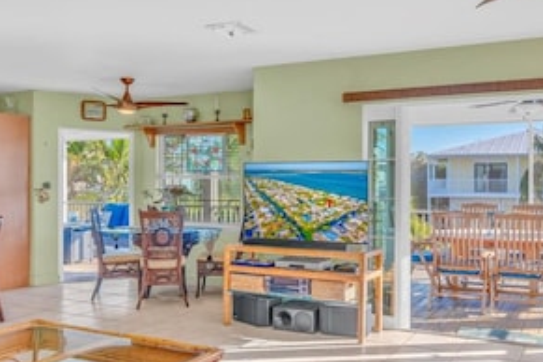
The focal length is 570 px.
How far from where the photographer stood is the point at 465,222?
5300 mm

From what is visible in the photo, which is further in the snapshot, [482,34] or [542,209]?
[542,209]

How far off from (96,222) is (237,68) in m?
2.05

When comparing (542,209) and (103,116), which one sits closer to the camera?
(542,209)

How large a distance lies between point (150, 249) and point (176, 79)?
1.81 meters

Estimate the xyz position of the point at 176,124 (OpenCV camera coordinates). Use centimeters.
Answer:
(-116, -70, 723)

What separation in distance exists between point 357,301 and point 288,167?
50.3 inches

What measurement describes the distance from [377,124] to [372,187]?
1.79 ft

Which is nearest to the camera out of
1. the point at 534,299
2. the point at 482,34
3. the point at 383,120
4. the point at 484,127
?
the point at 482,34

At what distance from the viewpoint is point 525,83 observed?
4.12 metres

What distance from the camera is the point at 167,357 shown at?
2695 millimetres

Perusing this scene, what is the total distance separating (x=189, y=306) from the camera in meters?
5.59

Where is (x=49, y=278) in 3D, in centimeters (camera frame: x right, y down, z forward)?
(-263, 118, 705)

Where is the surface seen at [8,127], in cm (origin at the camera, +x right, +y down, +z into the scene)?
(-297, -60, 676)

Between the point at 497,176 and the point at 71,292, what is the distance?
22.3 ft

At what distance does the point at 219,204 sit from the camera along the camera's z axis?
713cm

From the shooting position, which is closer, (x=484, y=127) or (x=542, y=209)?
(x=542, y=209)

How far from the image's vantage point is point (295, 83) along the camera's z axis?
17.1ft

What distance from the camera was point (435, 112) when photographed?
6990 mm

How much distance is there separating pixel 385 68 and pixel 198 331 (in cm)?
266

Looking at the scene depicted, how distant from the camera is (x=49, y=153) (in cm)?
708

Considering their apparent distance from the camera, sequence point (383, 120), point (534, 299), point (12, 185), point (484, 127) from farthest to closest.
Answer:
point (484, 127)
point (12, 185)
point (534, 299)
point (383, 120)

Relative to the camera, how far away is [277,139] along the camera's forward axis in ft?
17.4
